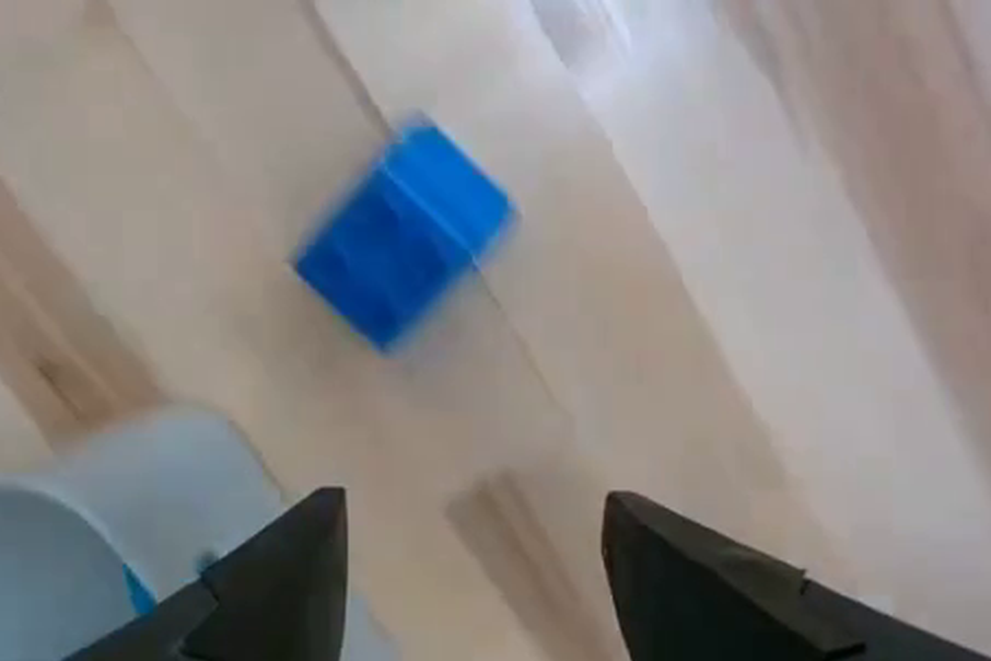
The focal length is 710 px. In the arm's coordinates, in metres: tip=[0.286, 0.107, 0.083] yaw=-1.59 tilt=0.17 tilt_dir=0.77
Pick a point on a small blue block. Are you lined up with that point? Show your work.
Small blue block: at (403, 230)
Going straight down, the gripper lands at: (497, 390)
Error right in the image ~ -0.023 m
Error up in the image ~ 0.043 m
Image right, in the arm's axes = (cos(yaw), sin(yaw)) = (cos(-1.59), sin(-1.59)) = (-0.019, -1.000)
Image up, in the arm's axes = (-sin(yaw), cos(yaw)) = (1.000, -0.019)
Move = error right * image right + error up * image up = -0.023 * (-0.019, -1.000) + 0.043 * (1.000, -0.019) = (0.043, 0.022) m
Goal = tip + move = (0.286, 0.107) + (0.043, 0.022) = (0.329, 0.129) m
Length of the move = sqrt(0.043**2 + 0.022**2) = 0.048 m
Lined up (within 0.02 m)? 0.048 >= 0.02, so no
